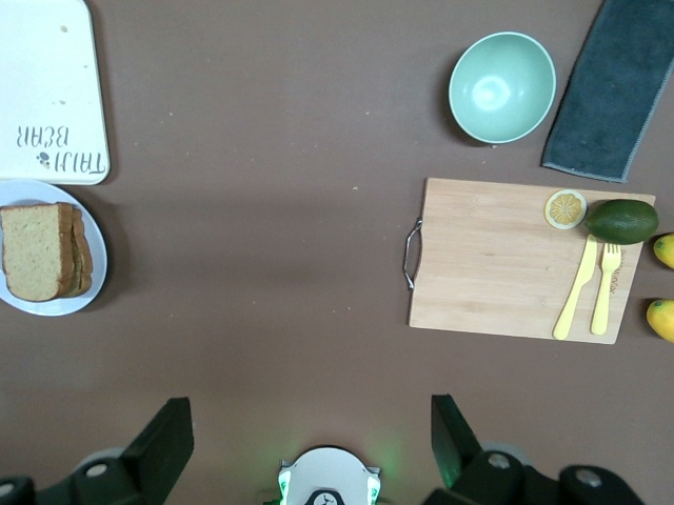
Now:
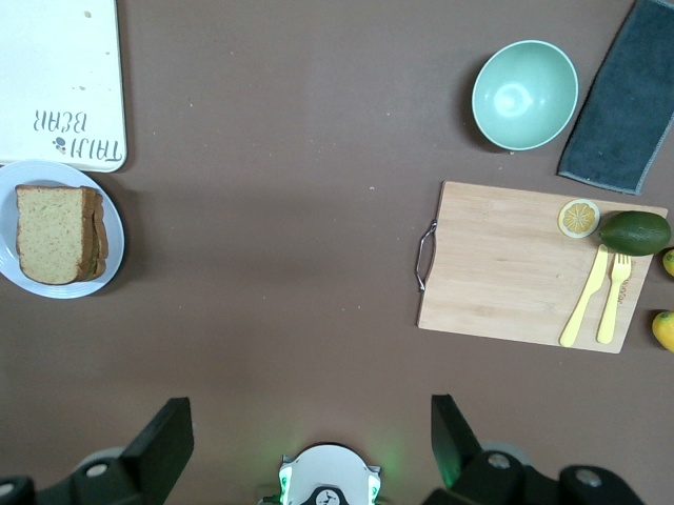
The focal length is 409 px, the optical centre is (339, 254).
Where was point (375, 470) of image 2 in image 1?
[374, 472]
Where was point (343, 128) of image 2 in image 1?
[323, 130]
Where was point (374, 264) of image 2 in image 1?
[362, 264]
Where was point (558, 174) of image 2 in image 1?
[542, 165]
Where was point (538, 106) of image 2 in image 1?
[517, 98]
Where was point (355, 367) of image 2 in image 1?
[348, 369]
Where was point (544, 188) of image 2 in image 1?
[529, 181]
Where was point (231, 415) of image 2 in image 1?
[227, 421]
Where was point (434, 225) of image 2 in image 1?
[419, 223]
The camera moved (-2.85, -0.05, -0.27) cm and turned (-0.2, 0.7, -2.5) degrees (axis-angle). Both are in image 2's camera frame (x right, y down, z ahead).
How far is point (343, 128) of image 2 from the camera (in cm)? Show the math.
In image 1: (323, 130)
Lens distortion: small
Corrected for the turn = (323, 130) rotated by (0.2, -0.7, 2.5) degrees = (323, 128)
Shift in x = 323 - 343 = -20 px
Pixels from centre = 323 - 339 = -16 px
Depth = (focal length · move right - pixels from centre · move ahead) / shift = (409 · (-2.85) - (-16) · (-0.27)) / (-20) = (-1165.65 - 4.32) / (-20) = -1169.97 / (-20) = 58.5 cm
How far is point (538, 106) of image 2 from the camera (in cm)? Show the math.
In image 1: (517, 98)
Lens distortion: small
Corrected for the turn = (517, 98) rotated by (0.2, -0.7, 2.5) degrees = (518, 105)
Shift in x = 518 - 538 = -20 px
Pixels from centre = 518 - 339 = 179 px
Depth = (focal length · move right - pixels from centre · move ahead) / shift = (409 · (-2.85) - 179 · (-0.27)) / (-20) = (-1165.65 - (-48.33)) / (-20) = -1117.32 / (-20) = 55.9 cm
